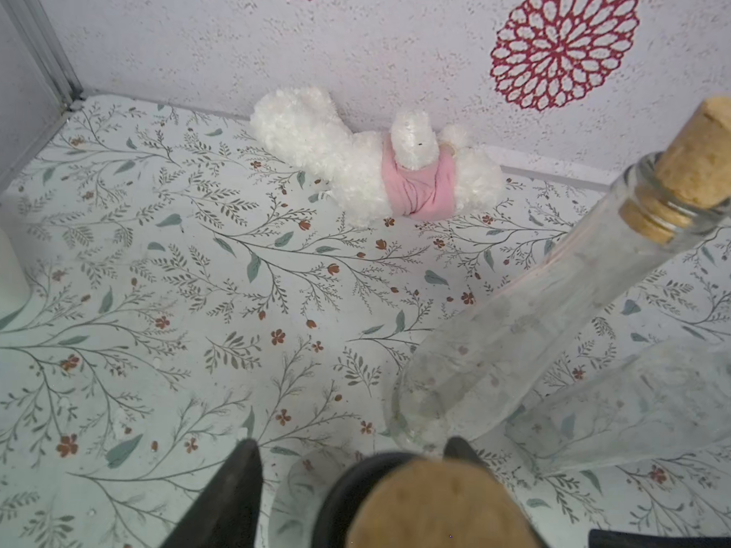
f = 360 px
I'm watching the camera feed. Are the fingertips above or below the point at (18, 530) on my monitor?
The fingertips appear above the point at (18, 530) in the 2D image.
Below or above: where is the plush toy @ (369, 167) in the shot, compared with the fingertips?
The plush toy @ (369, 167) appears above the fingertips in the shot.
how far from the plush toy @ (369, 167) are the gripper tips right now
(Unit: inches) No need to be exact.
From the fingertips, the distance to the plush toy @ (369, 167) comes to 14 in.
